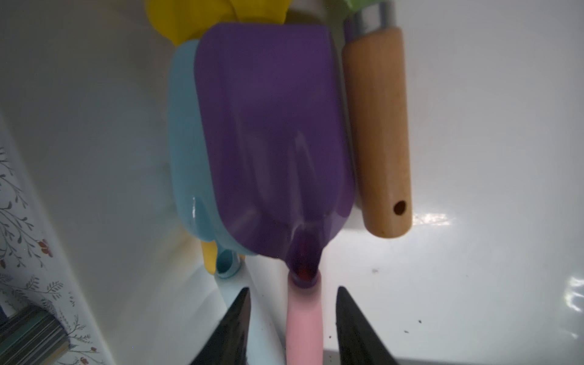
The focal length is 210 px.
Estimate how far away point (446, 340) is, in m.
0.13
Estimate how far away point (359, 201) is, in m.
0.11
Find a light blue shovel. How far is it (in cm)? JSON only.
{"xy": [183, 142], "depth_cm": 9.3}
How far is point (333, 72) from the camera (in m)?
0.08
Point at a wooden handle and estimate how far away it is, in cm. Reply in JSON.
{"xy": [376, 126], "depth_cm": 7.6}
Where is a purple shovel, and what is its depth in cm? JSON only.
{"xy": [272, 142], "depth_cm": 7.5}
